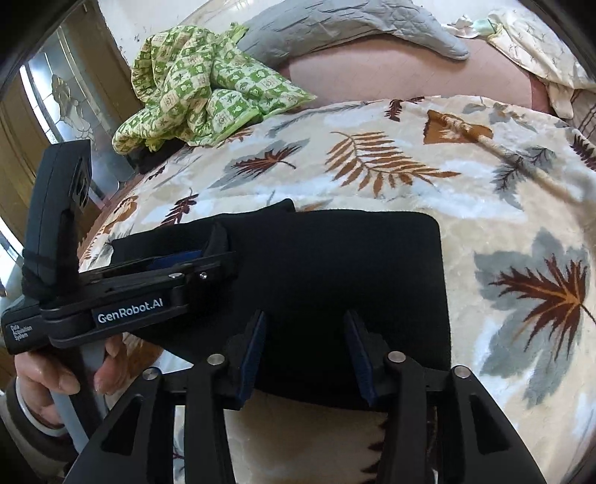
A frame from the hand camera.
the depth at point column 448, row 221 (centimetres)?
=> 16.2 centimetres
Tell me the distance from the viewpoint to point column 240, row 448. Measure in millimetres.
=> 101 millimetres
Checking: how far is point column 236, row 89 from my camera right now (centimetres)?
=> 42.6 centimetres
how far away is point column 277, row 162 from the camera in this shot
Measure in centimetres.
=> 31.2 centimetres
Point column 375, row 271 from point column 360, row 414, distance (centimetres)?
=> 8.2 centimetres
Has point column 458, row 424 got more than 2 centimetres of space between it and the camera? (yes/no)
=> yes
